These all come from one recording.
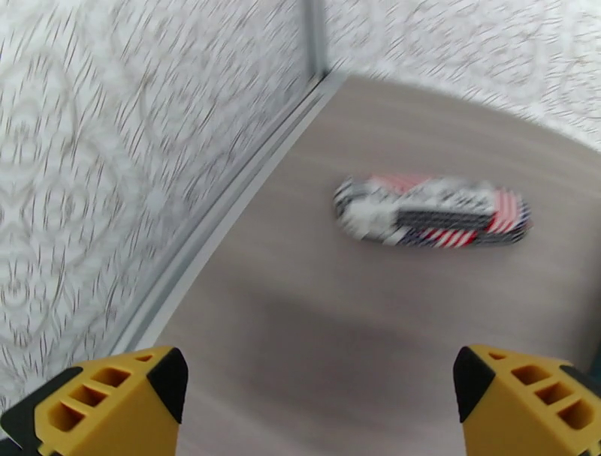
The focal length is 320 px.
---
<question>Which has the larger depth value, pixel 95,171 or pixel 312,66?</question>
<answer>pixel 312,66</answer>
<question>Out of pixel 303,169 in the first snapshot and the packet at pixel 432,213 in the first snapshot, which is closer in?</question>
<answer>the packet at pixel 432,213 in the first snapshot</answer>
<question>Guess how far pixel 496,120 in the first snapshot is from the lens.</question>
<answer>0.343 metres</answer>
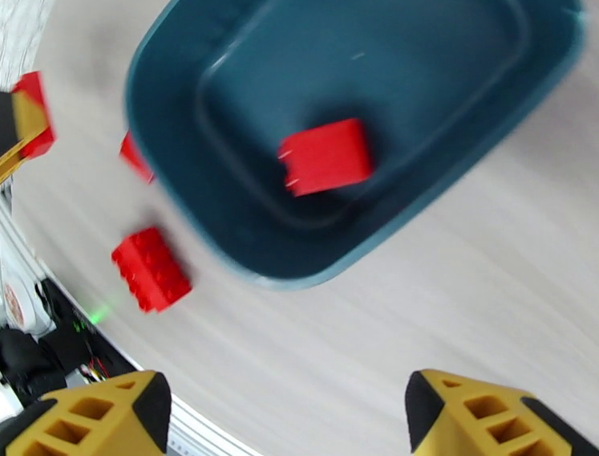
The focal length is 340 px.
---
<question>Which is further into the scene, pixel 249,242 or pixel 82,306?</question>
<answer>pixel 82,306</answer>
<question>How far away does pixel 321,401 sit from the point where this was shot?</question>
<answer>0.255 metres</answer>
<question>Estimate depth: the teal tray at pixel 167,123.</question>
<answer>0.190 metres</answer>
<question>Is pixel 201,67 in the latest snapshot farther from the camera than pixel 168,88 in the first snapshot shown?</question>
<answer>no</answer>
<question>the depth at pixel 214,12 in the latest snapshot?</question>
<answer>0.166 metres</answer>
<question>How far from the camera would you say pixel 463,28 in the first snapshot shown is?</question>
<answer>0.310 metres</answer>
